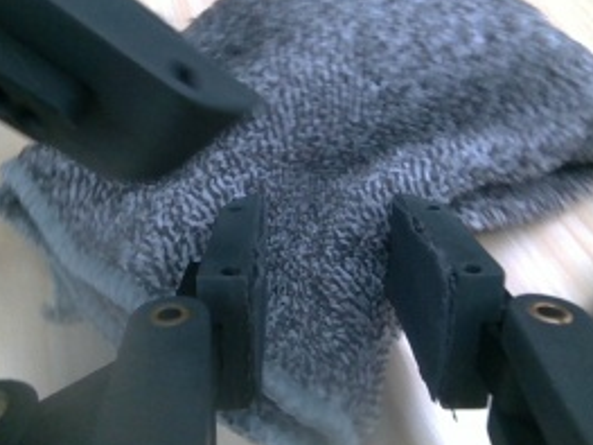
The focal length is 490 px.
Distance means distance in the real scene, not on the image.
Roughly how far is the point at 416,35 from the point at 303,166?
0.04m

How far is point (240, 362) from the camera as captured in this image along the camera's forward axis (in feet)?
0.22

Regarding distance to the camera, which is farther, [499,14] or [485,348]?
[499,14]

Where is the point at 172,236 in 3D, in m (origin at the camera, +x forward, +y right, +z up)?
(0.086, -0.022, -0.002)

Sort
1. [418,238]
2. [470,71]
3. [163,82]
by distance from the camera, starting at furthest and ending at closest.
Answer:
1. [470,71]
2. [418,238]
3. [163,82]

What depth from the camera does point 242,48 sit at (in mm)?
105

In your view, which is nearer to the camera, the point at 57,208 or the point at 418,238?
the point at 418,238

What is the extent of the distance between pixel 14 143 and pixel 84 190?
79 mm

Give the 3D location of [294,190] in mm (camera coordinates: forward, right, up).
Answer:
(95, 0, 6)

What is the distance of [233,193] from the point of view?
9.1 centimetres

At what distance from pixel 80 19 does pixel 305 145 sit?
0.178 feet

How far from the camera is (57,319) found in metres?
0.13

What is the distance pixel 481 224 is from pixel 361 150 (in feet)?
0.10

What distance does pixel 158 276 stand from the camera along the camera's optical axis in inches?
3.33

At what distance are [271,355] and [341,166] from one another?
39 millimetres

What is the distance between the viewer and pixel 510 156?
10.0 centimetres

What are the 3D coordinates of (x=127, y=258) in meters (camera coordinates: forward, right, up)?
(0.085, -0.029, -0.006)

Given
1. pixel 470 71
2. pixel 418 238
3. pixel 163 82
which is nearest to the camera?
pixel 163 82

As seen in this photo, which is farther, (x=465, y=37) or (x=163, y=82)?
(x=465, y=37)

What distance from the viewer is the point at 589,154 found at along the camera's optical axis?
107mm

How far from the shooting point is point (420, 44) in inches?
4.00

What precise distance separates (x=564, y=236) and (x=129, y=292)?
0.371 ft

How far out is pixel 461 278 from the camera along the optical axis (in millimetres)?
69
